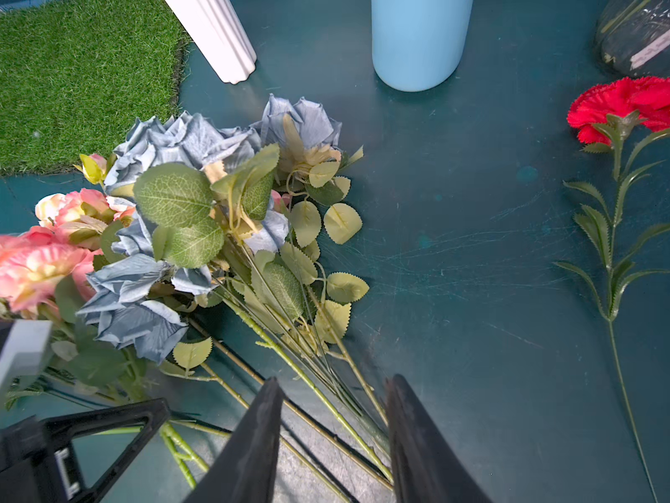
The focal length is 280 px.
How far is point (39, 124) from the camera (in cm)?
44.1
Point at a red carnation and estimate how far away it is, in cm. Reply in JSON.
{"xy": [656, 97], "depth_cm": 22.1}
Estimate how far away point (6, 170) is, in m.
0.427
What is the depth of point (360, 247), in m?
0.292
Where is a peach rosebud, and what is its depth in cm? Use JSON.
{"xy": [28, 275], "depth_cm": 22.2}
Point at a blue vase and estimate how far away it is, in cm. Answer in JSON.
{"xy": [418, 28], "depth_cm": 25.6}
